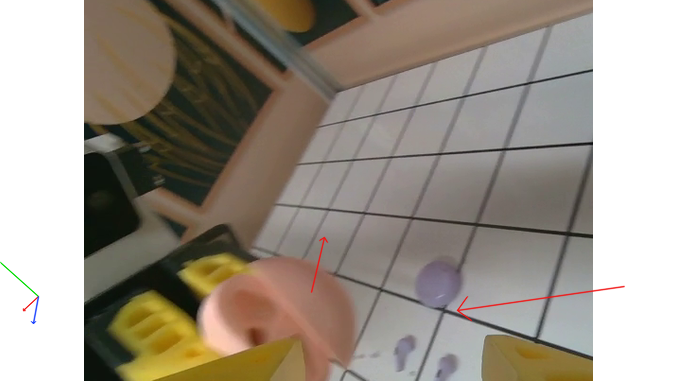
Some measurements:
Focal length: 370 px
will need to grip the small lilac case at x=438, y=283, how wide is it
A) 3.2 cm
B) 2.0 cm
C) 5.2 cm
C
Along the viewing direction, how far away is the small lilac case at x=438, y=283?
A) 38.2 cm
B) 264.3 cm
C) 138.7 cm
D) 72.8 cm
A
